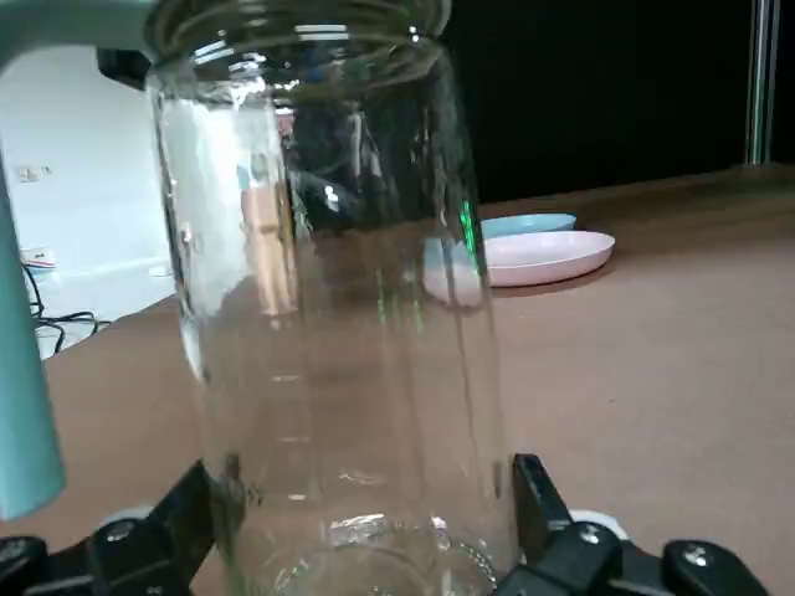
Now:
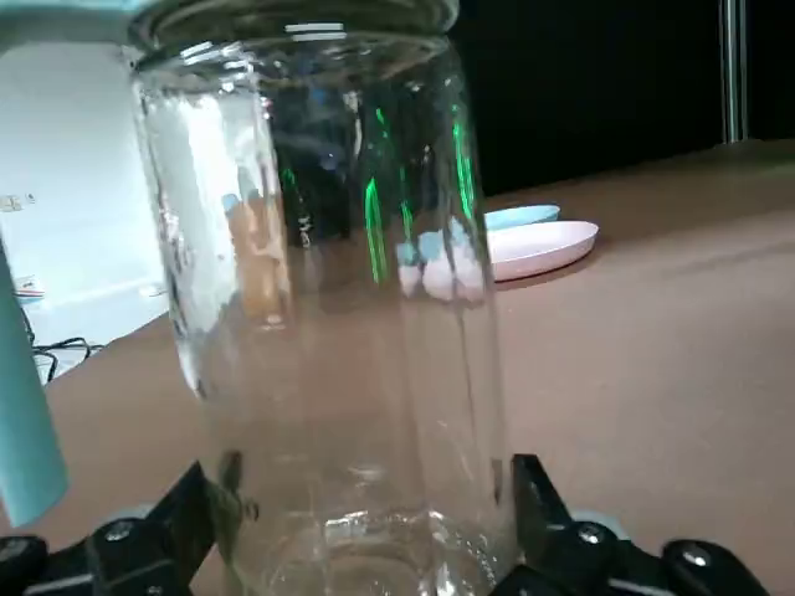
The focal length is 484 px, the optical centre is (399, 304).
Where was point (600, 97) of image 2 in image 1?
[623, 109]
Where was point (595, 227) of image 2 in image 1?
[612, 239]
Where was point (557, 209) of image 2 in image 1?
[573, 218]
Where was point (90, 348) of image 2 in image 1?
[98, 323]
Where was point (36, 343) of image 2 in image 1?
[44, 314]
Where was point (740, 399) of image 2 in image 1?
[755, 423]
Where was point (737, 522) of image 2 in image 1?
[749, 548]
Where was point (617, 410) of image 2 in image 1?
[628, 424]
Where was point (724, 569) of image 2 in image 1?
on the gripper
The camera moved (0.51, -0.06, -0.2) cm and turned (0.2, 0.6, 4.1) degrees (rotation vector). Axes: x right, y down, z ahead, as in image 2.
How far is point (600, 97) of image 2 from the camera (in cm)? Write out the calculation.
Match in image 1: (623, 109)
Lens distortion: small
With the camera's turn undone = (623, 109) rotated by (-0.2, -0.6, -4.1) degrees = (602, 97)
Parallax in x = 602 - 600 = 2 px, too small to triangulate
Estimated depth ≈ 113.3 cm
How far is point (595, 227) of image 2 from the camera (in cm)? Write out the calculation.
Match in image 1: (612, 239)
Lens distortion: small
With the camera's turn undone = (612, 239) rotated by (-0.2, -0.6, -4.1) degrees = (601, 226)
Parallax in x = 601 - 595 = 6 px, too small to triangulate
Estimated depth ≈ 48.9 cm
